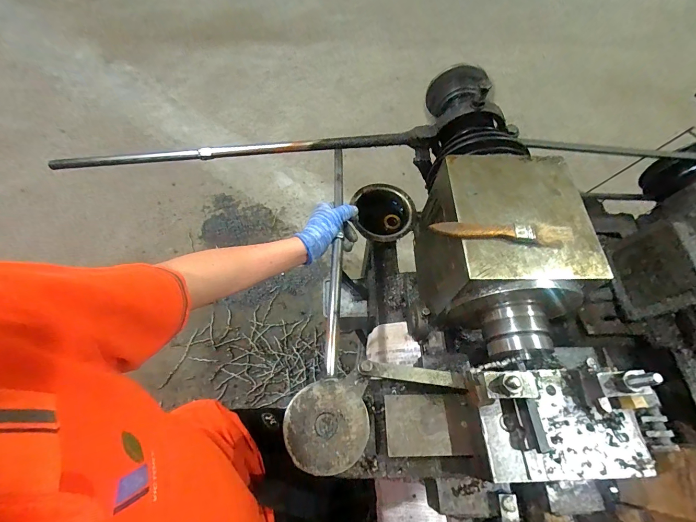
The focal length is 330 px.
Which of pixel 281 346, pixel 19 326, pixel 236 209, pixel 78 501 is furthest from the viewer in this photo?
pixel 236 209

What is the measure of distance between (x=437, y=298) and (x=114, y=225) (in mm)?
1615

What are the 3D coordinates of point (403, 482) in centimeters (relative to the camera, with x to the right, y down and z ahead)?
(8.3, 33.1, 49.8)

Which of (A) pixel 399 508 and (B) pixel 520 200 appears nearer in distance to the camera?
(B) pixel 520 200

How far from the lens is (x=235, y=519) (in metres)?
0.344

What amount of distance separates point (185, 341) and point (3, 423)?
4.143 ft

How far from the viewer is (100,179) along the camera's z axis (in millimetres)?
1540

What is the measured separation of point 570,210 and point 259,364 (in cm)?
115.4

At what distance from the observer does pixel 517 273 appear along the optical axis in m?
0.351

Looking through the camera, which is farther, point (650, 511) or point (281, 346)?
point (281, 346)

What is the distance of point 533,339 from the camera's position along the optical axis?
1.189 feet

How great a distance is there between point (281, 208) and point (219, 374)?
0.791m

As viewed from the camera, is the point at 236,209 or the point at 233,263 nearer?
the point at 233,263

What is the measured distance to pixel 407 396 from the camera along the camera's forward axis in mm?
421

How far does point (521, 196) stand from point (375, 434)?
34.0 cm

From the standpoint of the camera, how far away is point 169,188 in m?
1.605

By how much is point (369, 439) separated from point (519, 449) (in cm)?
16.7

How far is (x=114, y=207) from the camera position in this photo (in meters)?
1.535

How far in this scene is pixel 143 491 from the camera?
8.46 inches

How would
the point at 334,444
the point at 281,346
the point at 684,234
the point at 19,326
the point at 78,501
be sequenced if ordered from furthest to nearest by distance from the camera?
the point at 281,346 > the point at 684,234 > the point at 334,444 > the point at 19,326 > the point at 78,501

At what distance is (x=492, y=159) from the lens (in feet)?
1.385

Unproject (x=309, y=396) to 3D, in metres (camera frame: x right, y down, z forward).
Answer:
(-0.047, 0.166, 0.408)

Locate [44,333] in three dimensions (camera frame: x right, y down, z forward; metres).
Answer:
(-0.178, 0.043, 0.196)
